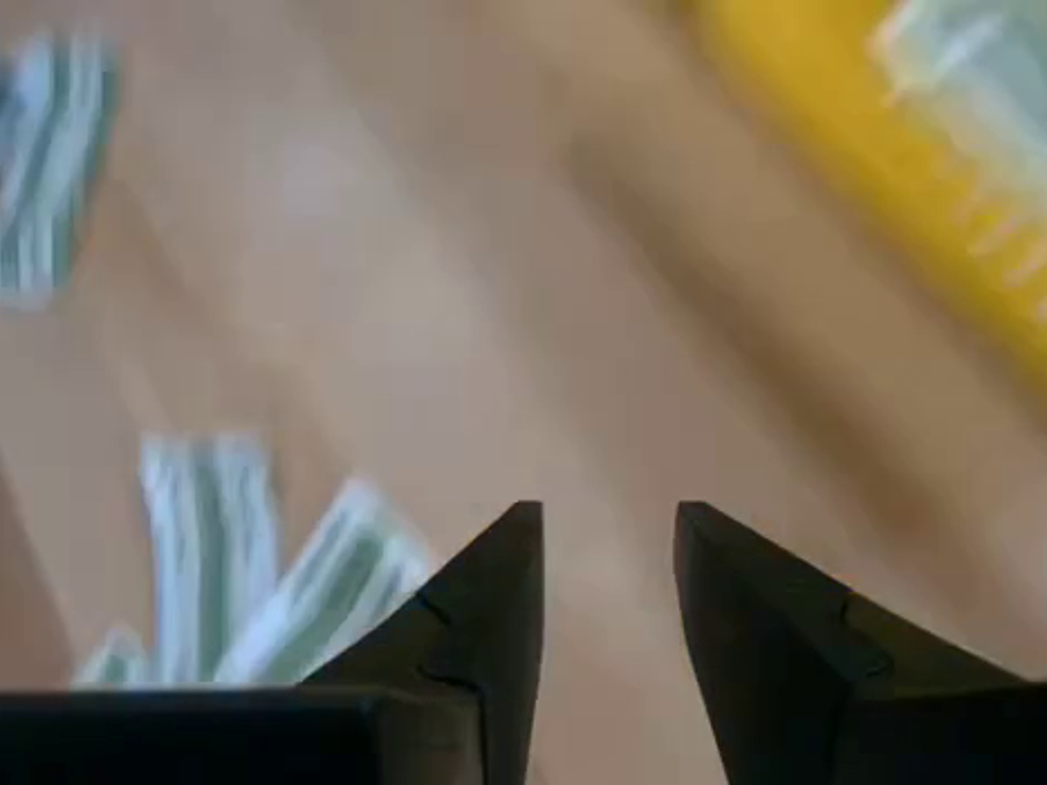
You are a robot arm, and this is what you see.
[request] How long is the long green-white strip at <205, 474>, measured along its longest visible side?
[reply] 5.7 centimeters
[request] hey which is further back, the long green-white strip at <205, 474> or the green-striped packet at <21, 270>
[reply] the green-striped packet
